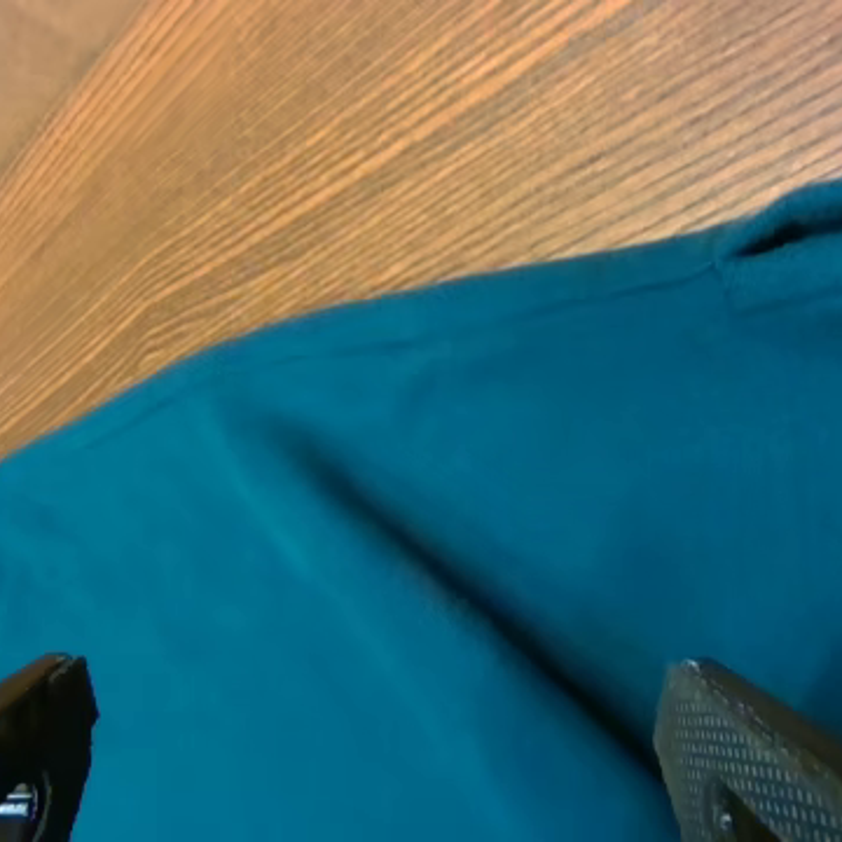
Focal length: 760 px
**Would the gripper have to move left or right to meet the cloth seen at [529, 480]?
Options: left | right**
right

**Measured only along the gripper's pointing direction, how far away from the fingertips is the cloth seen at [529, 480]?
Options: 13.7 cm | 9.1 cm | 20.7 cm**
9.1 cm

